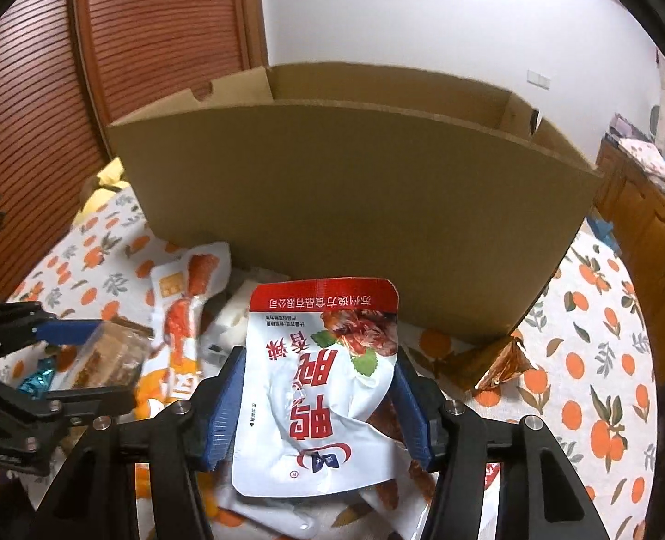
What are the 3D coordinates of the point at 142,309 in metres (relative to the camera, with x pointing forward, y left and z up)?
(0.181, 0.145, -0.030)

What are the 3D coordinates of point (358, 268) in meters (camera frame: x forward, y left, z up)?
(0.154, -0.014, 0.001)

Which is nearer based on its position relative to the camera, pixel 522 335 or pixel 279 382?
pixel 279 382

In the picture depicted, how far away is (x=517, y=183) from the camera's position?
84 mm

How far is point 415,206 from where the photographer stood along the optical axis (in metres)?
0.112

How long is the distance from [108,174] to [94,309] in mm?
492

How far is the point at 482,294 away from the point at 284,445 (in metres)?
0.113

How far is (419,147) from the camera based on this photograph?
93 millimetres

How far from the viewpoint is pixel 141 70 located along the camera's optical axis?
1.839ft

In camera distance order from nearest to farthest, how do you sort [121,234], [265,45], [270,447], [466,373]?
[270,447] < [466,373] < [121,234] < [265,45]

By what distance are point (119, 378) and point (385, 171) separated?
17.5 centimetres

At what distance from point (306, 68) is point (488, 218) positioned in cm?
31.2

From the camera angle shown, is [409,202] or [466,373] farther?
[466,373]

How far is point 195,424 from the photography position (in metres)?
0.066

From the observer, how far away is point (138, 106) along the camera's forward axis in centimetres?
61.5

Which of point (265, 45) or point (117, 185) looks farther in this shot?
point (265, 45)

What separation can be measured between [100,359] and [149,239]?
0.151 meters

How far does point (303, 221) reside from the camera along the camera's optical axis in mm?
146

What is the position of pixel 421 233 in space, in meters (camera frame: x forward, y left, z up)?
(0.120, -0.039, 0.016)

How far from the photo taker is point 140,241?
0.790 ft

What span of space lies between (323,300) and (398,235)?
0.046 meters

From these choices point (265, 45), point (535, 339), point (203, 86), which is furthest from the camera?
point (265, 45)

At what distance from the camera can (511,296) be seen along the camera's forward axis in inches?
4.73
